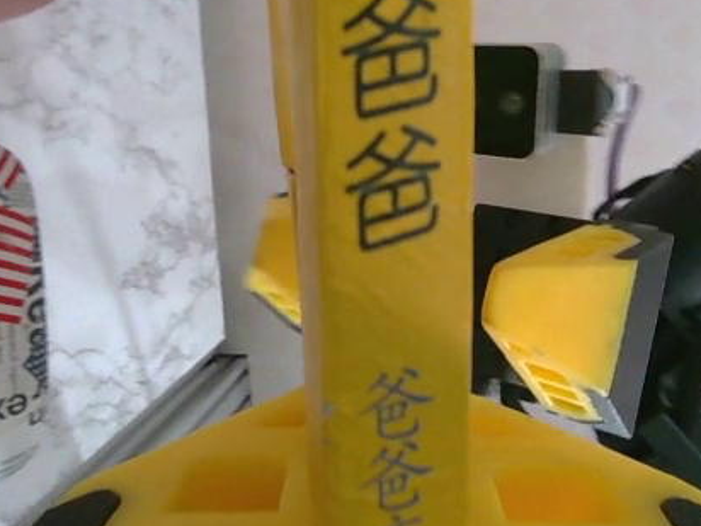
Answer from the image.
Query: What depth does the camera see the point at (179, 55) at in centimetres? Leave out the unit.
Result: 57.9
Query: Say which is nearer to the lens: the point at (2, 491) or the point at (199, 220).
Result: point at (2, 491)
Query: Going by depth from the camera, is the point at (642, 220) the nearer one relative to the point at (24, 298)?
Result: yes
